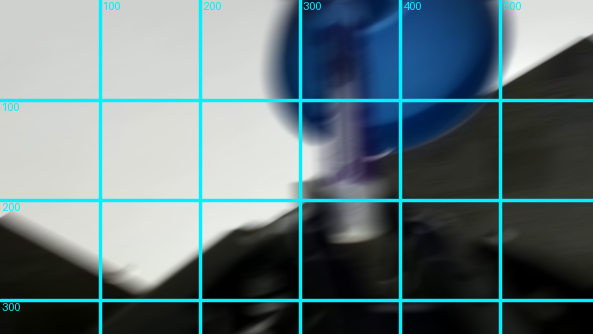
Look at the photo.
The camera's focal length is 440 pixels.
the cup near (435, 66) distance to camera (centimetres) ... 17.7
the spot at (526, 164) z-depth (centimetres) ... 116.9
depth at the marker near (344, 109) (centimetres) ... 16.3
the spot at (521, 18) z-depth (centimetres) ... 23.0
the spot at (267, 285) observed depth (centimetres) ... 11.9
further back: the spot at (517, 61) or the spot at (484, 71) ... spot at (517, 61)
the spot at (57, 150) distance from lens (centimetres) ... 27.7
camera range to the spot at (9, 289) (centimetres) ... 147.5
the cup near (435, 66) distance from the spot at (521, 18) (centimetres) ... 8.8
